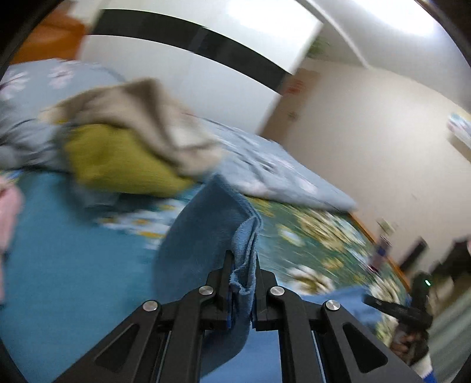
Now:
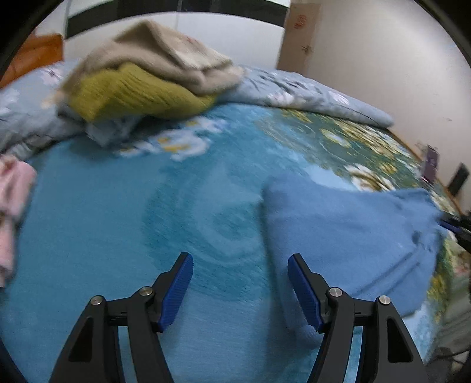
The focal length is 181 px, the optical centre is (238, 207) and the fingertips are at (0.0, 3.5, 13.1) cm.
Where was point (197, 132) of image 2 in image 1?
[171, 219]
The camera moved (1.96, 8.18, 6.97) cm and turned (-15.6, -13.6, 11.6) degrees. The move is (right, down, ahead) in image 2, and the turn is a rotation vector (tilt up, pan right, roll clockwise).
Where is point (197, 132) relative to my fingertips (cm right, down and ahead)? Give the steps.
Match in image 1: (171, 219)
Lens distortion: too large to triangulate
Depth by eye ≈ 30.8 cm
Right of the camera ≈ -7.5 cm
Down from the camera ≈ -13.8 cm
From the fingertips = (right, down, depth) − fingertips = (-7.5, -13.8, 30.8) − (0.0, 3.5, 13.1) = (-7.5, -17.3, 17.7) cm
Is that point where the fingertips would close? no
